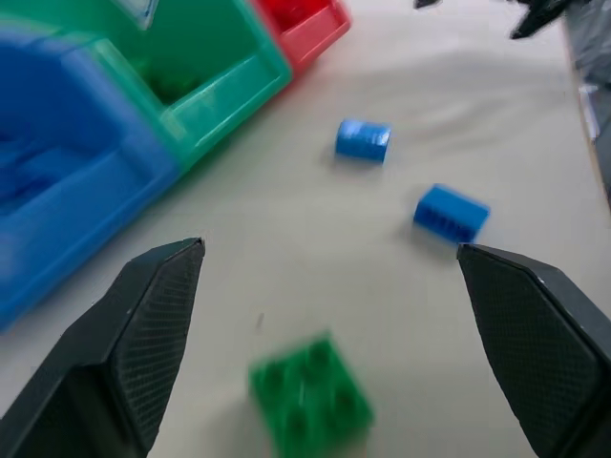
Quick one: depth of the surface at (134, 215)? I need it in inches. 6.5 inches
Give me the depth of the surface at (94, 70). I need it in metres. 0.159 metres
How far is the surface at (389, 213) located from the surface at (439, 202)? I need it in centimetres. 2.5 centimetres
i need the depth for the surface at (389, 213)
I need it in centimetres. 19.4 centimetres
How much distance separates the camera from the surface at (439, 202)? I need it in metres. 0.189 metres
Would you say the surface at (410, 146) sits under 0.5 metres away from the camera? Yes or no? yes
